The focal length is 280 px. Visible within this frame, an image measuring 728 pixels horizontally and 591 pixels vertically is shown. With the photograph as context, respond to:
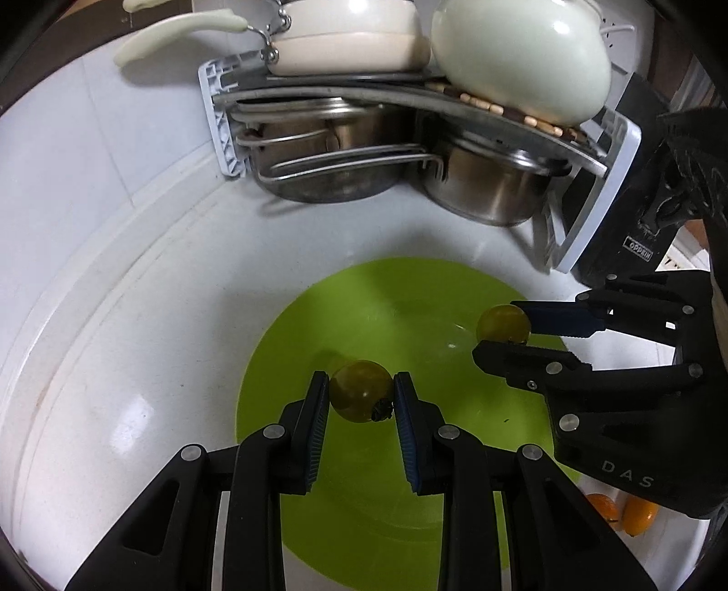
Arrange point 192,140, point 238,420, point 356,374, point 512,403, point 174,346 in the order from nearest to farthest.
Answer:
point 356,374, point 238,420, point 512,403, point 174,346, point 192,140

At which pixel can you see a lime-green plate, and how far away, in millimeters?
[364, 522], 116 millimeters

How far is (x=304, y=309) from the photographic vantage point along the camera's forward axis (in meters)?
0.18

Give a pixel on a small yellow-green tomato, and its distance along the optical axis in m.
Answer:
(359, 395), 0.108 m

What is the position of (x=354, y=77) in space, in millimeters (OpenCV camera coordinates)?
(-5, -189, 172)

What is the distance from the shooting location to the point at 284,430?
7.7cm

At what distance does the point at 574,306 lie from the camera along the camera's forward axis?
10.8 centimetres

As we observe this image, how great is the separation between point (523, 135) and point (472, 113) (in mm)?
39

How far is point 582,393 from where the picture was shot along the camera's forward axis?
70 mm

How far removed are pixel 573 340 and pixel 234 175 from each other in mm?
414

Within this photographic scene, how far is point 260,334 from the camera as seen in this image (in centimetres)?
19.1

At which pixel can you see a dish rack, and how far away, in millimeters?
(409,97), 159 millimeters

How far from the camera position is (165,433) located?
0.471 ft

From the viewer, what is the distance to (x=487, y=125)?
0.15 meters

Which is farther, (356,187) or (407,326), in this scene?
(356,187)

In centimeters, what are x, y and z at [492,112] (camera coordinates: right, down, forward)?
(9.3, -13.8, 14.5)

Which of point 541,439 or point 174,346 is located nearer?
point 541,439

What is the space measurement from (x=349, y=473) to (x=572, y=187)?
1.318 feet

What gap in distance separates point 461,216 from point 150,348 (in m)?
0.32

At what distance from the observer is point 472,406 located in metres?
0.16
